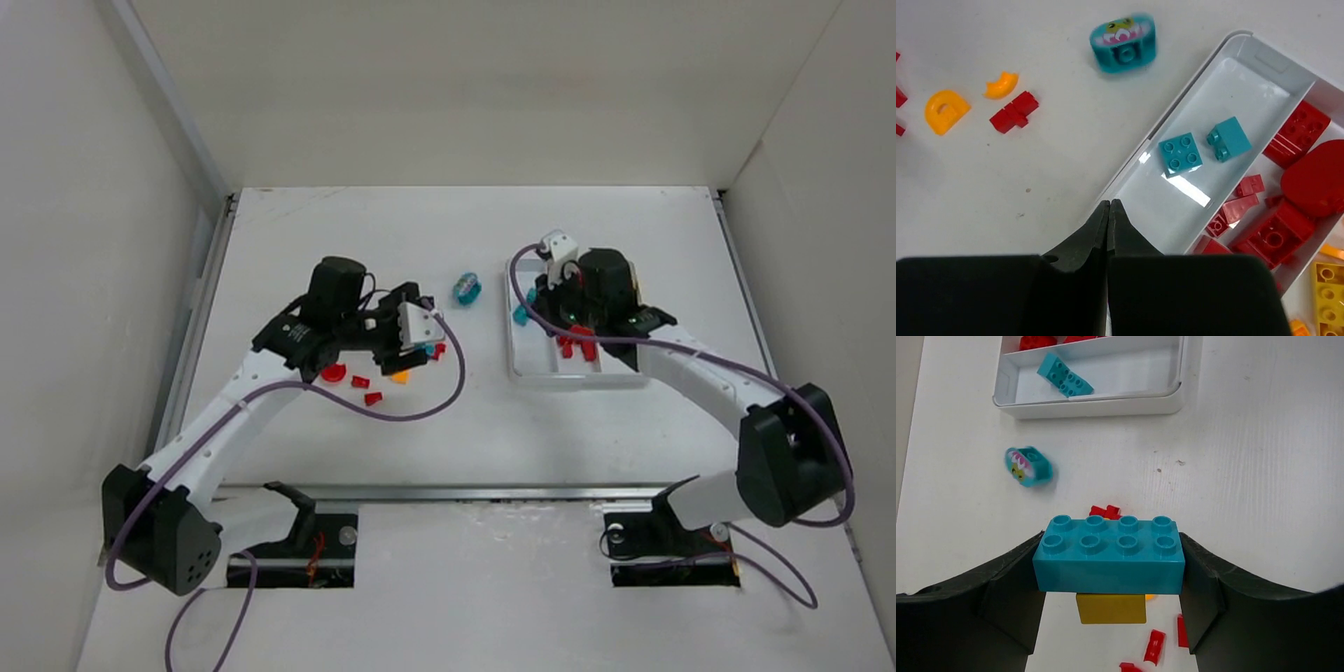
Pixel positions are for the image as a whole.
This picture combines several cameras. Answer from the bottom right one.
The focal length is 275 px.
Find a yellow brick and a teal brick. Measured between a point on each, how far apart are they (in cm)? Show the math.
Yellow brick: at (1111, 609), depth ≈ 12.8 cm
Teal brick: at (1063, 375), depth ≈ 38.1 cm
Difference across the image ≈ 24.5 cm
Depth difference = 38.1 - 12.8 = 25.3 cm
Total distance = √(difference across the image² + depth difference²) = √(24.5² + 25.3²) = 35.2 cm
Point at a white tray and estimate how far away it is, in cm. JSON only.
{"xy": [1099, 404], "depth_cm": 33.4}
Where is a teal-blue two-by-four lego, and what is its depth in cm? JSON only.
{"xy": [1109, 554], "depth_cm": 11.6}
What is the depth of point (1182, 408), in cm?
33.4
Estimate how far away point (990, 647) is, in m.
0.080
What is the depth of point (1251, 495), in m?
0.299
